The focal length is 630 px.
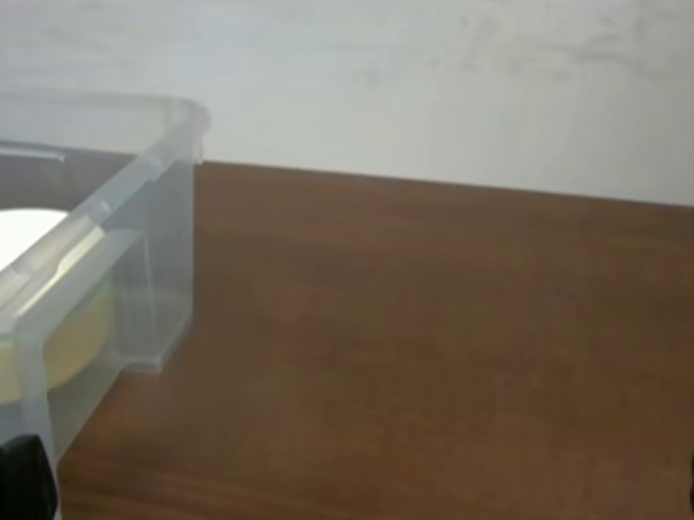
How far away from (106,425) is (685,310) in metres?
0.381

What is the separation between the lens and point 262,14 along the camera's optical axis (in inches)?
22.38

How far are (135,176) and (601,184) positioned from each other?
460 mm

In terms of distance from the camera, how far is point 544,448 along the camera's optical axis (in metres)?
0.328

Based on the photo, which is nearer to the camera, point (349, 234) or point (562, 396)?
point (562, 396)

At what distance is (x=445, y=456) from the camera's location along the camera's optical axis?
321 millimetres

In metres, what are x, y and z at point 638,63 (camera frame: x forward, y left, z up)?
(0.536, -0.253, 0.171)

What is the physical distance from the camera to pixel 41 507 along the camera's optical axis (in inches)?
3.82

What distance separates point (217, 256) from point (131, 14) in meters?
0.272

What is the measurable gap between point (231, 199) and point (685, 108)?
41.2 centimetres

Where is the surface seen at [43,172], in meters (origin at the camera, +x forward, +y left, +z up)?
(0.397, 0.190, 0.055)

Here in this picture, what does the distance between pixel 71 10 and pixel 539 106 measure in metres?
0.450

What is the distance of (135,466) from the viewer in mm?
312

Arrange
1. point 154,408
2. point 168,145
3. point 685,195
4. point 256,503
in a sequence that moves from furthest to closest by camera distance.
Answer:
1. point 685,195
2. point 154,408
3. point 168,145
4. point 256,503

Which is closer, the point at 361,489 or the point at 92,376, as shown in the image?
the point at 361,489

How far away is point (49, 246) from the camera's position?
230 millimetres

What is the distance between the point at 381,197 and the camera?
582 millimetres

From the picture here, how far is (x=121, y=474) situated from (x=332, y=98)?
398mm

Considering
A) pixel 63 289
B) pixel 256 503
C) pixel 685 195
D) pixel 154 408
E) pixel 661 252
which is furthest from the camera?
pixel 685 195

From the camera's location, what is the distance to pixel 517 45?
0.545m

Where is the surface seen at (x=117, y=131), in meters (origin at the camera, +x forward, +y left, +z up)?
(0.377, 0.137, 0.077)

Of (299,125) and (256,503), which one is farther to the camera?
(299,125)

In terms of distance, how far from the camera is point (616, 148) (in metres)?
0.575
